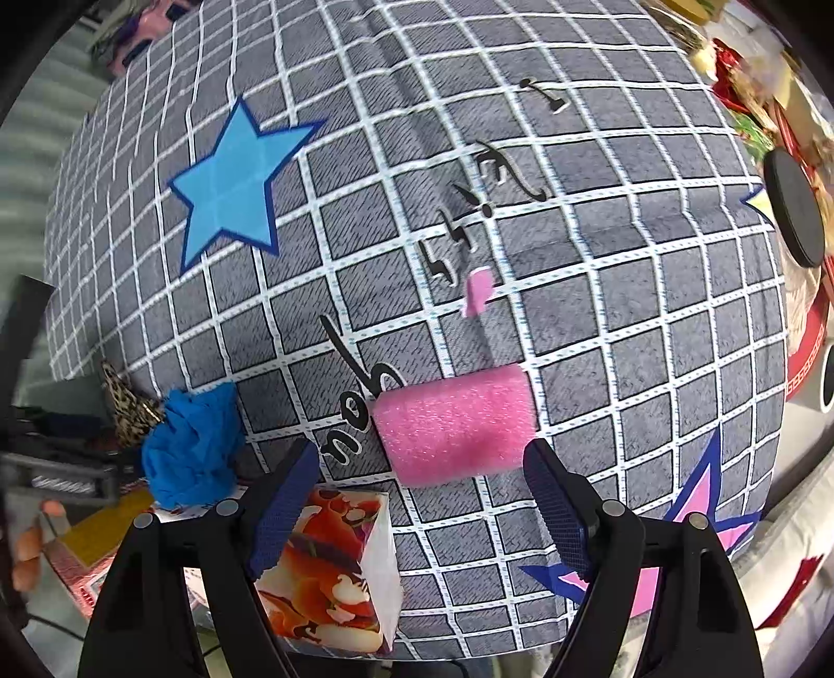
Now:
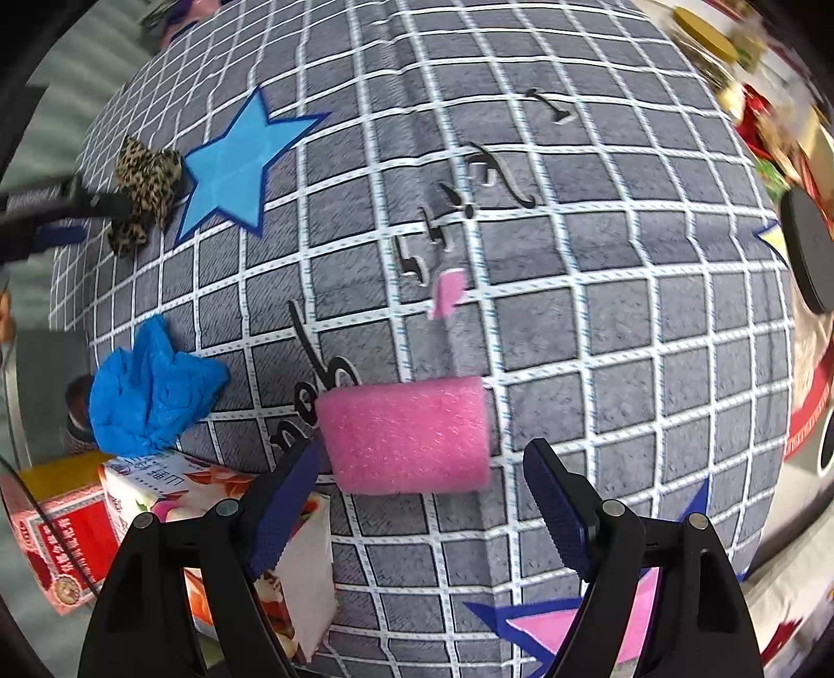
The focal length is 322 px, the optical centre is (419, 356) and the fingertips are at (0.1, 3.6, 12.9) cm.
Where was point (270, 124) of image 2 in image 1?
[262, 136]
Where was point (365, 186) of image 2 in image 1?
[379, 194]
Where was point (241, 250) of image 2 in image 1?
[258, 270]
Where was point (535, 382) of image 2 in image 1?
[563, 361]
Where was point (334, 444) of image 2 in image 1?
[390, 445]
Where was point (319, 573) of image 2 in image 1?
[388, 565]
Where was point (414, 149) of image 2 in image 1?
[422, 151]
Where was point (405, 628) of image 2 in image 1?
[468, 600]
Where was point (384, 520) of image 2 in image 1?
[441, 505]
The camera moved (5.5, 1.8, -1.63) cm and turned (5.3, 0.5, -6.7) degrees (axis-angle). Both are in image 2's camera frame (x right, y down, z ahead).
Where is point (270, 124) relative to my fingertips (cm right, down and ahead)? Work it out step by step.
Match in image 1: (262, 136)
Lens distortion: too large to triangulate
Estimated depth: about 18.1 cm
Right of the camera: about -11.5 cm
Down from the camera: about -18.0 cm
Offset = (right, down, depth) - fingertips = (-11.5, -18.0, 18.1) - (0.1, 3.6, 12.9) = (-11.6, -21.6, 5.2) cm
If I closed now, would that point be between the fingertips? no
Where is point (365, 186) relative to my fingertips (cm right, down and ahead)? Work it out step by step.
Match in image 1: (379, 194)
Lens distortion: too large to triangulate
Estimated depth: about 17.1 cm
Right of the camera: about -3.3 cm
Down from the camera: about -10.1 cm
Offset = (right, down, depth) - fingertips = (-3.3, -10.1, 17.1) - (0.1, 3.6, 12.9) = (-3.4, -13.7, 4.2) cm
If I closed now, would that point be between the fingertips? no
